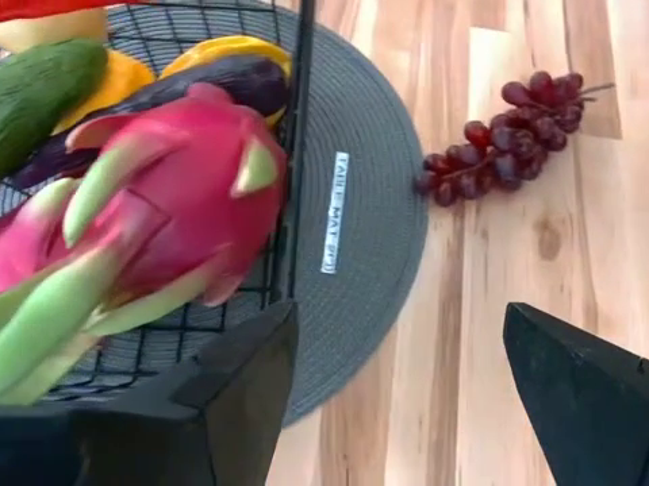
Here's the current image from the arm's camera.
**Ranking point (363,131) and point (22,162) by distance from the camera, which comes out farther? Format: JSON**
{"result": "point (363,131)"}

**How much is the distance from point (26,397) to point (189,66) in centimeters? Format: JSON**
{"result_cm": 19.0}

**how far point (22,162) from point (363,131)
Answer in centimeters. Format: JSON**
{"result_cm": 21.9}

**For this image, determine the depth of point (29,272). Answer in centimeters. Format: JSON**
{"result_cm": 22.4}

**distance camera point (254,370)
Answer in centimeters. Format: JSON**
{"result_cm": 7.6}

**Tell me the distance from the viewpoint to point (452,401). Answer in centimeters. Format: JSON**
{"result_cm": 27.5}

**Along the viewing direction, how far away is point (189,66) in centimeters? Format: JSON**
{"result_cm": 26.6}

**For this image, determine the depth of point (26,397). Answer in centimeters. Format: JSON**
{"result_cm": 16.3}

